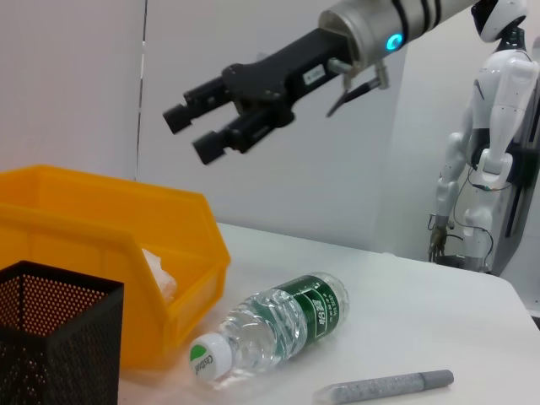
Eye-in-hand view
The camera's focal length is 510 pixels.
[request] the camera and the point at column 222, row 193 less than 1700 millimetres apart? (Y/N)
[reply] Y.
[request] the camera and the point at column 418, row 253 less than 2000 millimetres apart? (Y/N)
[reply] N.
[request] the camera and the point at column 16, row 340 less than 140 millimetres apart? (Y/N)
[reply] N.
